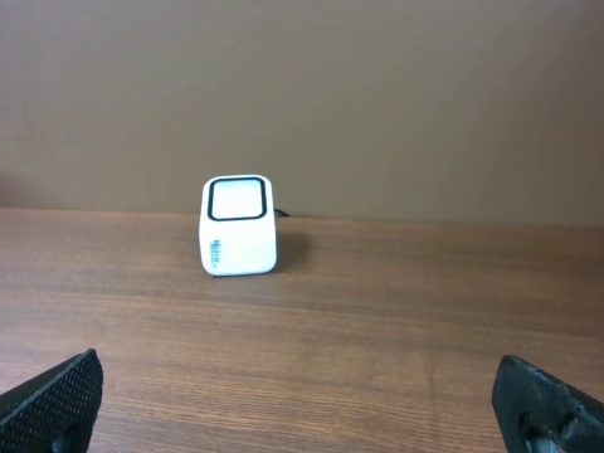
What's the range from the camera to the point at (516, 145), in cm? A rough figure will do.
56 cm
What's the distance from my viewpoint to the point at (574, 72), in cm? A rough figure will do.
51 cm
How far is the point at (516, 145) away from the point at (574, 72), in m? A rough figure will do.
0.11 m
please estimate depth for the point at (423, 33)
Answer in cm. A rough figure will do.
51 cm
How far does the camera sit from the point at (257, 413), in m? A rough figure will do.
0.31 m
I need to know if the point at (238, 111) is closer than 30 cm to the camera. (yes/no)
no
